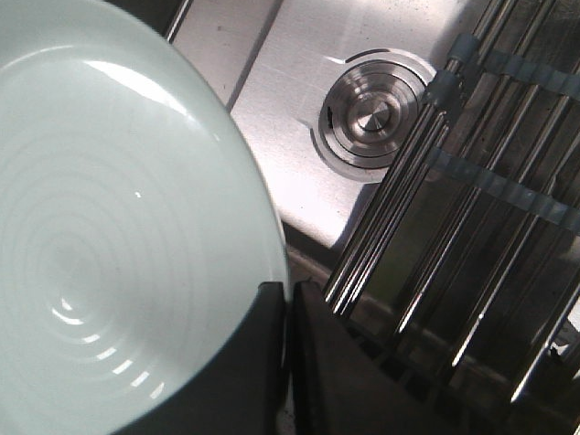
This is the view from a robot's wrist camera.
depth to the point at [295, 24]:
49.9 cm
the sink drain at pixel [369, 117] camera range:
47.1 cm
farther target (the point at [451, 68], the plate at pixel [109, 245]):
The point at [451, 68]
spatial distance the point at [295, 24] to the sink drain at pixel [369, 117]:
13.8 cm
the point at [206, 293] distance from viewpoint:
13.5 cm
